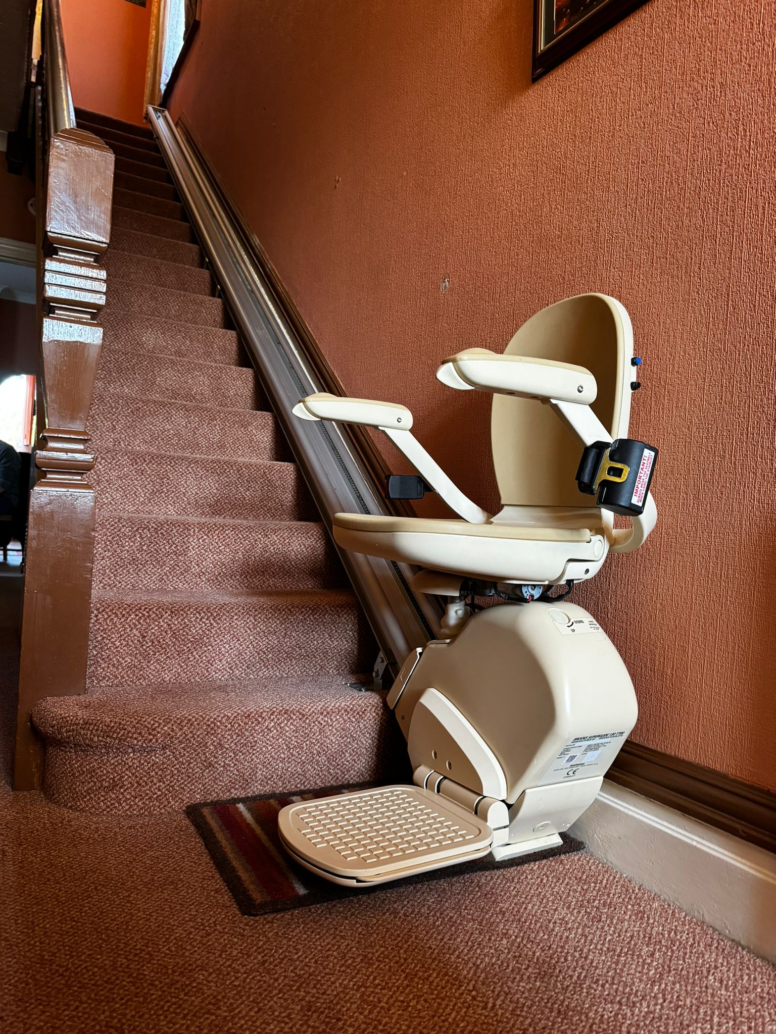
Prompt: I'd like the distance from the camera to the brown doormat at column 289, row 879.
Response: 161.7 centimetres

